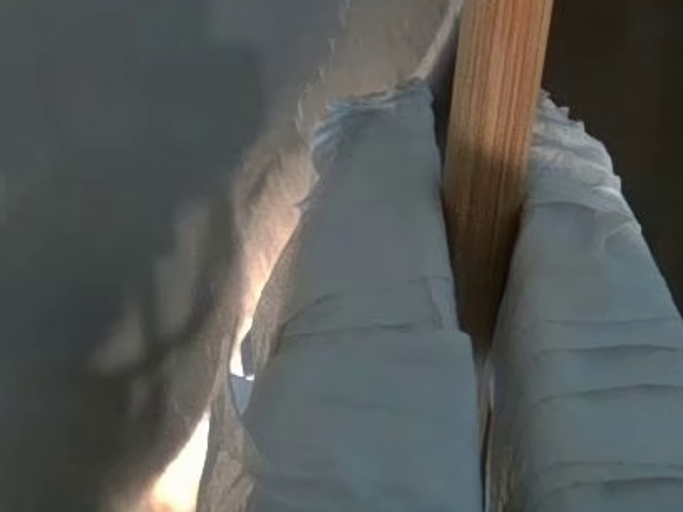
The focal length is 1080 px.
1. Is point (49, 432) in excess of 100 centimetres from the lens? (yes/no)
no
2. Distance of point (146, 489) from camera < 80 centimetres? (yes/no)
yes
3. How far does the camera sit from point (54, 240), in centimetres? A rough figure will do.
That's 41 centimetres.
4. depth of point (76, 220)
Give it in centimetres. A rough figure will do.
Depth: 41 centimetres.
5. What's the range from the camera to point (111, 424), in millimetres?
Around 419 millimetres.
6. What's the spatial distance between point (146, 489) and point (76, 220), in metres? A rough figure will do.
They're about 0.11 metres apart.
